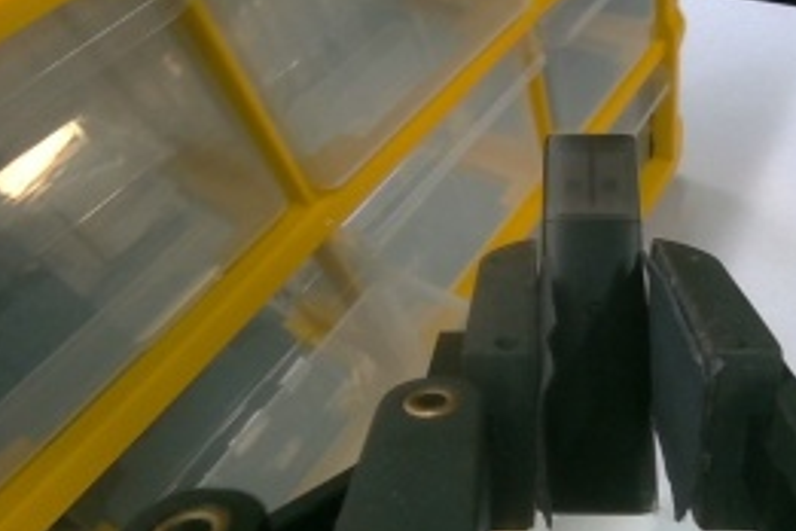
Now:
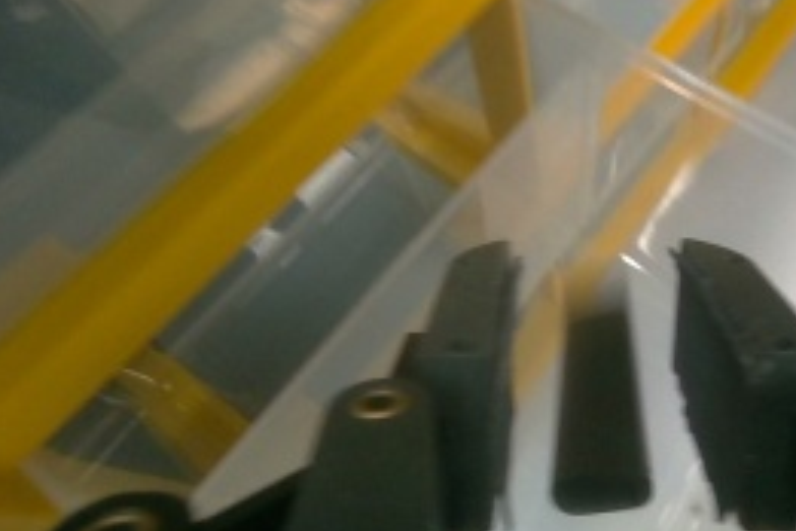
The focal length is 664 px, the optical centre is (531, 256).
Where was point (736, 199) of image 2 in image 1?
hidden
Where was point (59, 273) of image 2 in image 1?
[24, 458]
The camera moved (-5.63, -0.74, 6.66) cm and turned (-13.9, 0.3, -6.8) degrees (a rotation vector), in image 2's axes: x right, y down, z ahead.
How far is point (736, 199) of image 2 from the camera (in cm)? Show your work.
In image 1: hidden, so can't triangulate
Depth by eye ≈ 32.4 cm
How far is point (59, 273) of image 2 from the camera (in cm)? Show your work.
In image 1: (24, 458)
Lens distortion: small
With the camera's turn undone = (24, 458) rotated by (13.9, -0.3, 6.8) degrees = (24, 233)
Disparity in y = 233 - 273 = -40 px
Pixels from centre = 233 - 256 = -23 px
Depth = (focal length * move down - pixels from centre * move ahead) / disparity = (664 * (-0.74) - (-23) * 6.66) / (-40) = (-491.36 - (-153.18)) / (-40) = -338.18 / (-40) = 8.5 cm
